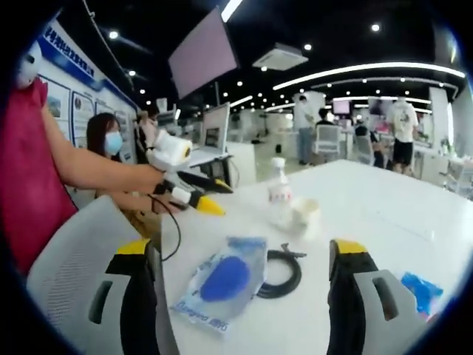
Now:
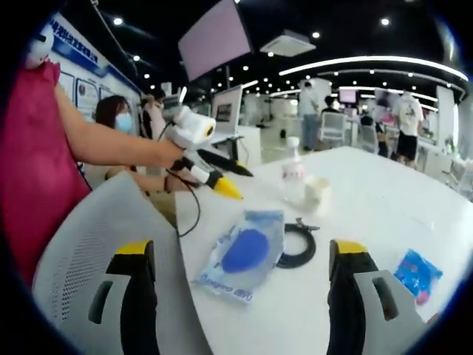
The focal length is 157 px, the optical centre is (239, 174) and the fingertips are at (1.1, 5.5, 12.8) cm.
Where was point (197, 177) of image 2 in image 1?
[179, 198]
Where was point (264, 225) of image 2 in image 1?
[246, 253]
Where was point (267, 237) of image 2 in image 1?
[248, 265]
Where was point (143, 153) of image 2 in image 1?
[123, 177]
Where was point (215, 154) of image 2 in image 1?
[195, 175]
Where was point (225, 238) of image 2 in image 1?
[205, 265]
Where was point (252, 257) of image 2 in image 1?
[231, 286]
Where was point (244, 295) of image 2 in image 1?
[220, 325]
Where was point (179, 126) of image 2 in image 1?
[158, 149]
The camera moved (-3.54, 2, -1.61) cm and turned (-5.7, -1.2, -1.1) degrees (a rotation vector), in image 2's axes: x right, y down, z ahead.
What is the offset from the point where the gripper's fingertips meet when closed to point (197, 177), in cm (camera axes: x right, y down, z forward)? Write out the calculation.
Match in image 1: (179, 198)
Lens distortion: too large to triangulate
Estimated depth ≈ 26.6 cm
Right of the camera ≈ -7.3 cm
Down from the camera ≈ 0.5 cm
From the fingertips = (right, down, depth) − fingertips = (-7.3, 0.5, 26.6) − (1.1, 5.5, 12.8) = (-8.4, -5.0, 13.8) cm
Between the fingers? no
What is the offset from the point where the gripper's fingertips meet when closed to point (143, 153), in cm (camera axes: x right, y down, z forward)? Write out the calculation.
Match in image 1: (123, 177)
Lens distortion: too large to triangulate
Estimated depth ≈ 26.3 cm
Right of the camera ≈ -18.7 cm
Down from the camera ≈ -4.1 cm
From the fingertips = (right, down, depth) − fingertips = (-18.7, -4.1, 26.3) − (1.1, 5.5, 12.8) = (-19.8, -9.6, 13.5) cm
Between the fingers? no
